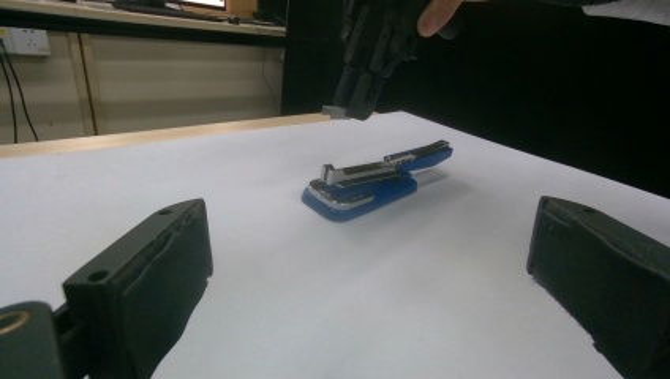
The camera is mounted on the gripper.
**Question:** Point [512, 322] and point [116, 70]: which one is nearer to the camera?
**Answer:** point [512, 322]

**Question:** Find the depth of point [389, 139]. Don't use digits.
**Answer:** five hundred fifty-one millimetres

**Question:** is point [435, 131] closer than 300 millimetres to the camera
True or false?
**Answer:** false

